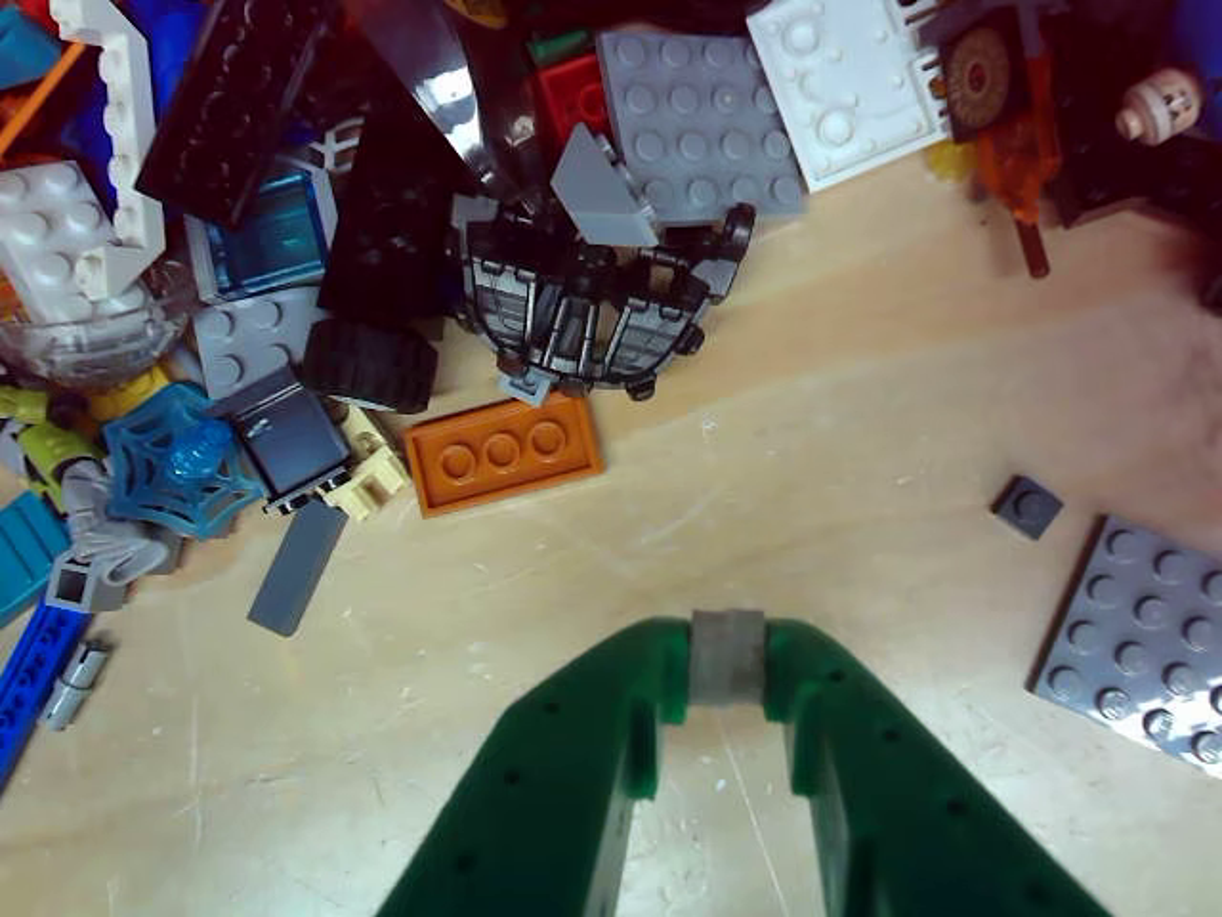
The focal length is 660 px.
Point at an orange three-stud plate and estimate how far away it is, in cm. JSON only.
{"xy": [501, 453], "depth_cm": 14.5}
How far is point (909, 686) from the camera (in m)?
0.141
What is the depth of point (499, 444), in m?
0.144
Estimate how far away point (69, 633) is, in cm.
14.9
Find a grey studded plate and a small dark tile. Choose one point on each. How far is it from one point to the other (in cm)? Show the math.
Grey studded plate: at (1146, 640), depth: about 13.5 cm
Small dark tile: at (1026, 505), depth: about 13.9 cm
Gap across the image: about 3.6 cm
Depth gap = 13.9 - 13.5 = 0.4 cm
Straight-line distance = sqrt(gap across the image^2 + depth gap^2) = sqrt(3.6^2 + 0.4^2) = 3.6 cm
